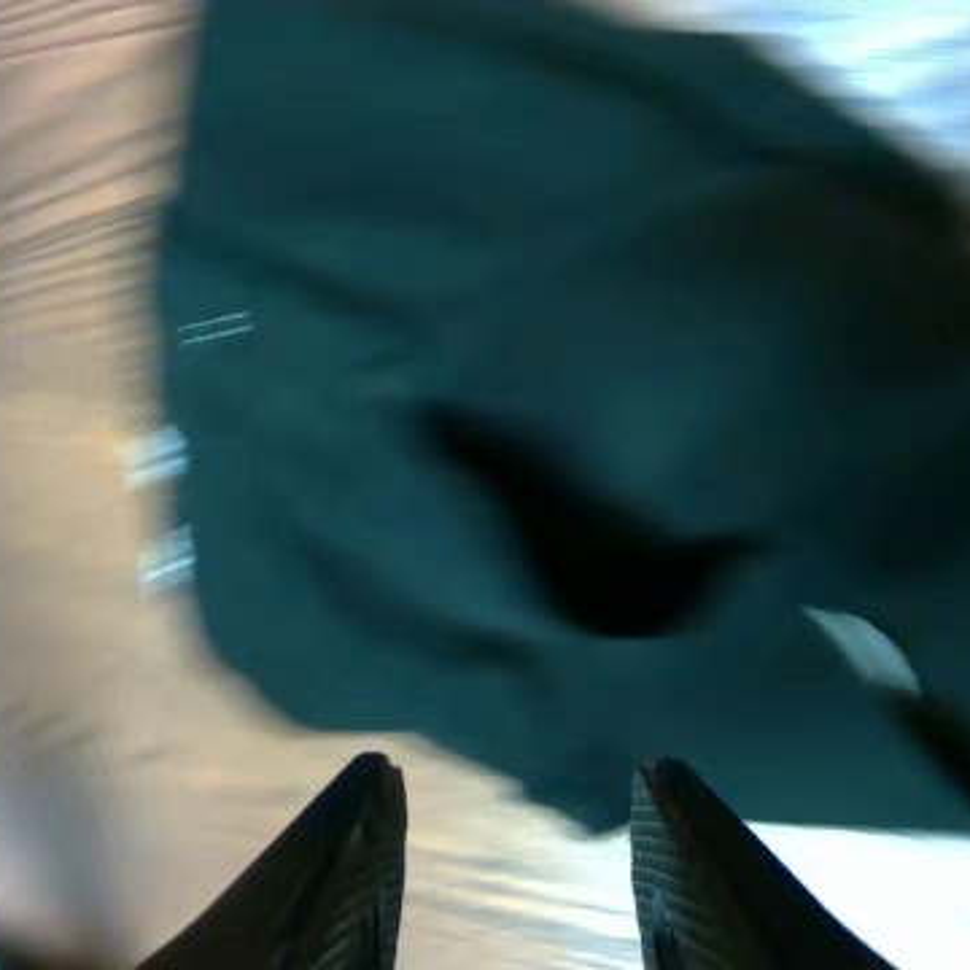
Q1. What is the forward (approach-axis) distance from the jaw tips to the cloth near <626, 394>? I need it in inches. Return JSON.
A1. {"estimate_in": 5.9}

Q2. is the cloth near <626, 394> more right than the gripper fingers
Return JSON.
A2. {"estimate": true}

